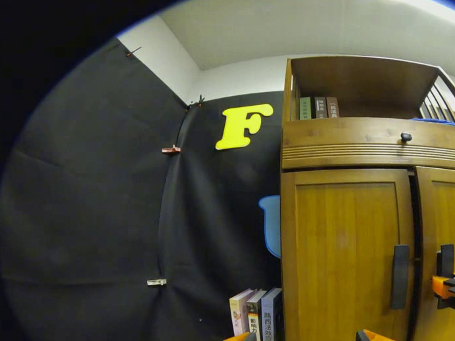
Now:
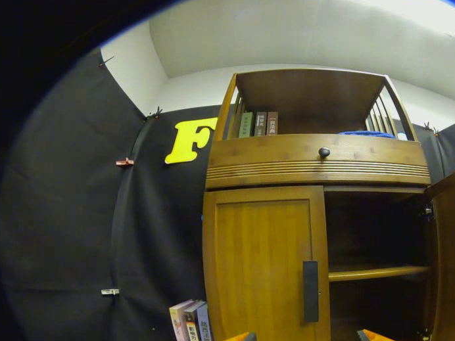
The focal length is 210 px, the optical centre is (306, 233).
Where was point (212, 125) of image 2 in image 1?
[264, 111]
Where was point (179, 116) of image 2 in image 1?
[225, 103]
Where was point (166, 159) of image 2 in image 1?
[217, 146]
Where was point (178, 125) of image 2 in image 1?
[226, 112]
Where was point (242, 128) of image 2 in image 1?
[303, 112]
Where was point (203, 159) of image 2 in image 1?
[261, 144]
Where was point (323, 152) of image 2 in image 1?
[404, 136]
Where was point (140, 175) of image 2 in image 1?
[188, 162]
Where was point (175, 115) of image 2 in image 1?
[220, 103]
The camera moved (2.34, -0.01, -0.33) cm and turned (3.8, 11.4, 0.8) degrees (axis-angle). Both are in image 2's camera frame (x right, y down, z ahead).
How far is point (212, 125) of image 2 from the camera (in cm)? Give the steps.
Same point in image 1: (264, 111)
Lens distortion: too large to triangulate
Estimated depth ≈ 23.8 cm
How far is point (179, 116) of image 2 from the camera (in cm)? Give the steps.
Same point in image 1: (225, 103)
Lens distortion: too large to triangulate
Estimated depth ≈ 23.2 cm
